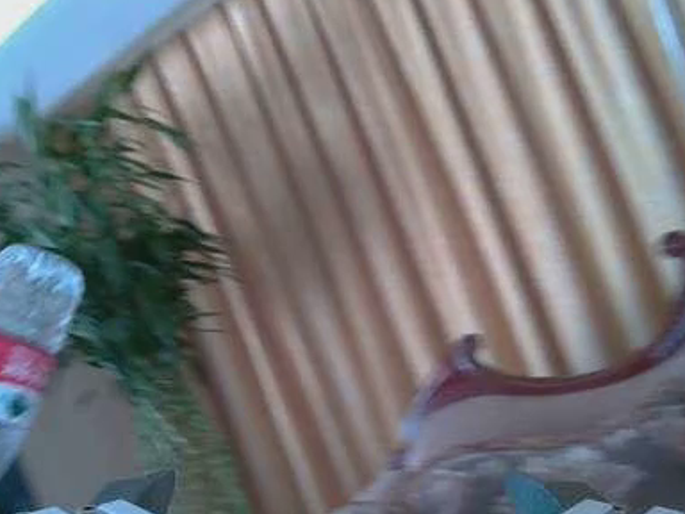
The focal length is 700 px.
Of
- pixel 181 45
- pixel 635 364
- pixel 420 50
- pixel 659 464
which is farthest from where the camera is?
pixel 181 45

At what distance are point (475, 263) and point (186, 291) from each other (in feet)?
3.24

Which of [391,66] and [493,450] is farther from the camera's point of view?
[391,66]

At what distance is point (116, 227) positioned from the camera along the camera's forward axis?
2167 millimetres

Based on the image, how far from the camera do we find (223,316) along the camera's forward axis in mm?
2921

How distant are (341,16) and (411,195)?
0.67m

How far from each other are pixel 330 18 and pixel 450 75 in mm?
498

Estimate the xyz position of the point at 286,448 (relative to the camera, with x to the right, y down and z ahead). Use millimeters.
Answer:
(-235, 804, 2858)

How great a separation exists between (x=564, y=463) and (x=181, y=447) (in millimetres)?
1213

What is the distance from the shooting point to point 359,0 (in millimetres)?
2498

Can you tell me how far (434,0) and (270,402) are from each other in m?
1.64

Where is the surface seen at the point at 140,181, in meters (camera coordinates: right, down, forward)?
(-0.708, -0.263, 2.440)

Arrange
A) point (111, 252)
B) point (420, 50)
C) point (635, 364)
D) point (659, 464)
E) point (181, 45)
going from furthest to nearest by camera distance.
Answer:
point (181, 45), point (420, 50), point (111, 252), point (635, 364), point (659, 464)

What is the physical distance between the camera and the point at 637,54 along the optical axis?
211.6cm

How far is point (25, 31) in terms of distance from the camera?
2.22m

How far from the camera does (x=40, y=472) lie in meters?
2.66

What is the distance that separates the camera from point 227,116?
9.174ft

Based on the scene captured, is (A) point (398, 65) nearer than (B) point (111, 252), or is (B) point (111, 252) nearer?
(B) point (111, 252)

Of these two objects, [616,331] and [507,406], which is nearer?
[507,406]

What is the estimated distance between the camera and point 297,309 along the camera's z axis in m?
2.76

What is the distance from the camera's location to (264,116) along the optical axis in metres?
2.72

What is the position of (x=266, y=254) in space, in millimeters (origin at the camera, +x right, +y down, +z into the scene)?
(-304, -7, 2789)

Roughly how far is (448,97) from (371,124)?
290 millimetres
